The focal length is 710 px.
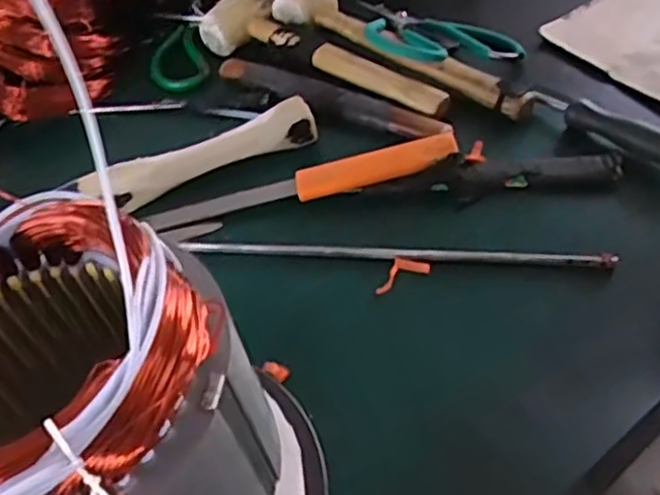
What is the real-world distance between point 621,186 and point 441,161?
0.125 meters

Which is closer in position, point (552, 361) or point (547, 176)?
point (552, 361)

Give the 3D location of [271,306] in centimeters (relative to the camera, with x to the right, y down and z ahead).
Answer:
(-3.8, 3.8, 46.4)

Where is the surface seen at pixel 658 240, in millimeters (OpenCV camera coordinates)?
(215, -5, 468)

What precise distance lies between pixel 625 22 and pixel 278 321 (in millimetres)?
428

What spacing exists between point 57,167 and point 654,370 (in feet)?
1.753

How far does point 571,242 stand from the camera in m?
0.480

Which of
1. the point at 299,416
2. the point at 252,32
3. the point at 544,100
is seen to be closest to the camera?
the point at 299,416

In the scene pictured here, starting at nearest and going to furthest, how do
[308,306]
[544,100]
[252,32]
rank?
[308,306], [544,100], [252,32]

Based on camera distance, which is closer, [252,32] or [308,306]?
[308,306]

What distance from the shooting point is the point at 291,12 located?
0.658 m

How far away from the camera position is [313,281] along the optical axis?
470 millimetres

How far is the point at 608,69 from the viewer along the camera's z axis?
1.925 feet

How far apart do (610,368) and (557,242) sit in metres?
0.100

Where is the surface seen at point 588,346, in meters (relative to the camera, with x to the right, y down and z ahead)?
(0.154, 0.059, 0.425)

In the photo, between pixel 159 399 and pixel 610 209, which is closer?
pixel 159 399

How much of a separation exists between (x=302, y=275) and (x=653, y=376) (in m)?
0.221

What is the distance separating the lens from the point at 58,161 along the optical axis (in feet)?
2.190

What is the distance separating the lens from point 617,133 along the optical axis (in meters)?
0.506

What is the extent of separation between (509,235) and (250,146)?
21.0 cm

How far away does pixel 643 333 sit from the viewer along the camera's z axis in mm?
431

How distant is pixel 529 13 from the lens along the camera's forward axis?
29.03 inches

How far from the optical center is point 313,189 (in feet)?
1.692
